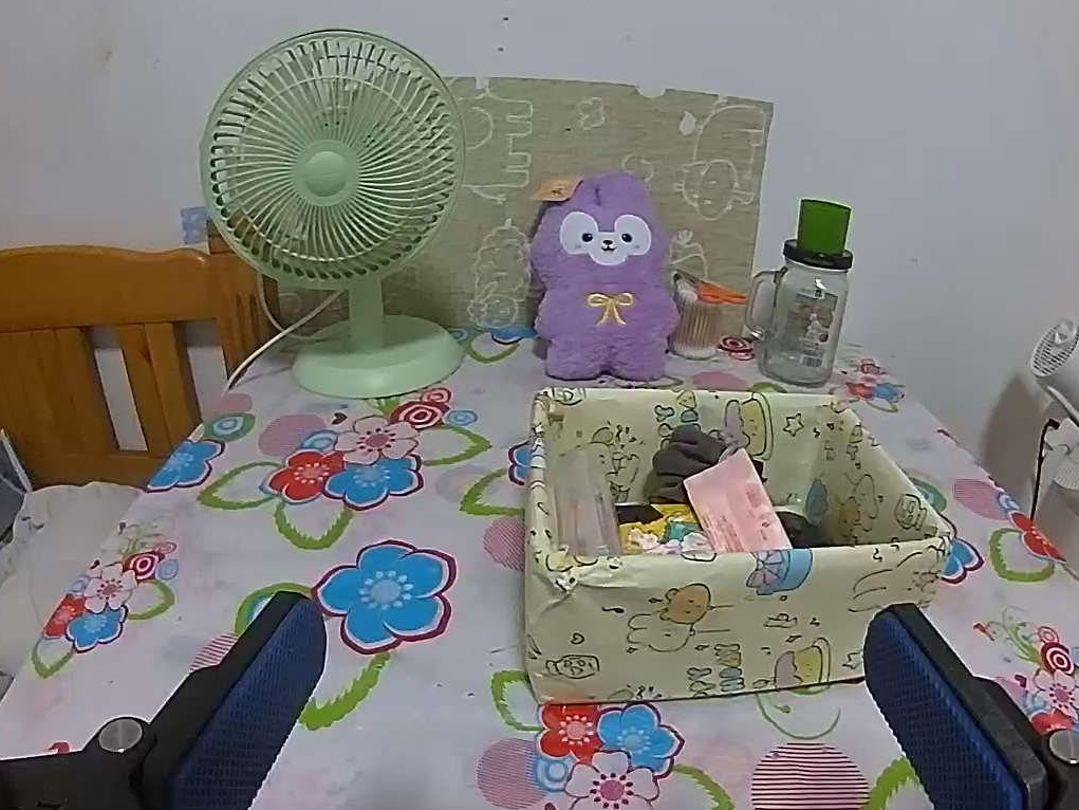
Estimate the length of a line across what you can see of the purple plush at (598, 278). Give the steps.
Real size: about 12.3 cm
Endpoints: (541, 280), (665, 276)
Size in pixels = sqrt((665 - 541)^2 + (280 - 276)^2) = 124 px
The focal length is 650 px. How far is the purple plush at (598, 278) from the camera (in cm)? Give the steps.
Depth = focal length * real size / size in pixels = 650 * 12.3 / 124 = 64.5 cm
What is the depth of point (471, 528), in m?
0.418
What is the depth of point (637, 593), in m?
0.251
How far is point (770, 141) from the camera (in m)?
0.673
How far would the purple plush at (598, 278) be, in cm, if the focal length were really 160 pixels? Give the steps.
Depth = focal length * real size / size in pixels = 160 * 12.3 / 124 = 15.9 cm
